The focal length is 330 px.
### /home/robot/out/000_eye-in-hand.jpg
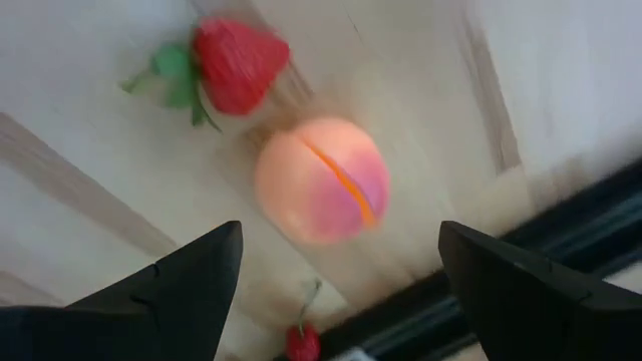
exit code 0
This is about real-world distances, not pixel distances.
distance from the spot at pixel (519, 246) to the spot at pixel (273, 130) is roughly 16.7 cm
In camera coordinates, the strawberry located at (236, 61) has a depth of 10.3 cm.
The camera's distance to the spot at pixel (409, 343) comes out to 23.1 cm.
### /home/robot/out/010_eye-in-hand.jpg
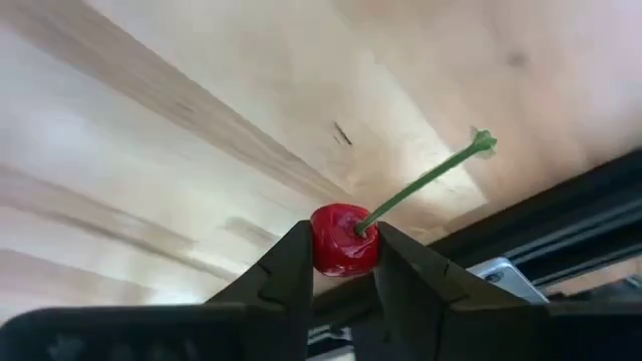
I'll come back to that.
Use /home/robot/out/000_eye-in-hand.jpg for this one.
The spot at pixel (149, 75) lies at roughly 12.5 cm from the camera.
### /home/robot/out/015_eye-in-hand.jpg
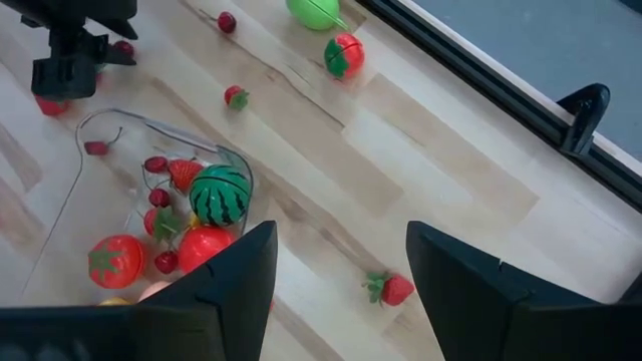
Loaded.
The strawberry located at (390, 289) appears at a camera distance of 31.9 cm.
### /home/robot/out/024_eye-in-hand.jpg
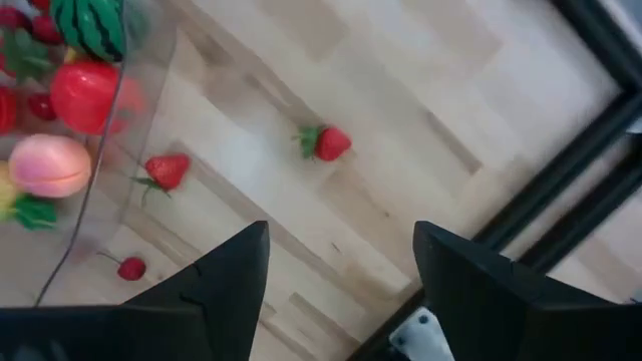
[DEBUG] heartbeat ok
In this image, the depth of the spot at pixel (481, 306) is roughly 7.3 cm.
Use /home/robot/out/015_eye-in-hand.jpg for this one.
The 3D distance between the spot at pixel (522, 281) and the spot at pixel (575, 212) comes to 35.5 cm.
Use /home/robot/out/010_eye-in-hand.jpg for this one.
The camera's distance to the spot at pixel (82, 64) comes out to 9.0 cm.
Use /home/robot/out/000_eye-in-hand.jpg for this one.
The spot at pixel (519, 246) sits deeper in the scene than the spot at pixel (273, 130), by 5.7 cm.
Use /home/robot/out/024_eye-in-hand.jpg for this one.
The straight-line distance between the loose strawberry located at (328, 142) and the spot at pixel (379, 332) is 20.9 cm.
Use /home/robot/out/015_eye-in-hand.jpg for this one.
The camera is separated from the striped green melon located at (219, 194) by 30.8 cm.
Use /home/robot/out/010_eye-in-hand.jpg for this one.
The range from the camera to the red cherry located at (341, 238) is 9.4 cm.
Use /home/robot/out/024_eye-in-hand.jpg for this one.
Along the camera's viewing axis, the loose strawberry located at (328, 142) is 28.0 cm out.
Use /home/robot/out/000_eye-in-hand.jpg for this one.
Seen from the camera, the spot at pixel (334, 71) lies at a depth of 13.6 cm.
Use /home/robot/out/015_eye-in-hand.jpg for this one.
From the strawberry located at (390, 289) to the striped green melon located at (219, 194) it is 18.8 cm.
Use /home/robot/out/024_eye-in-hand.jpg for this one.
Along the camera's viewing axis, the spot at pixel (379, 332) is 34.0 cm out.
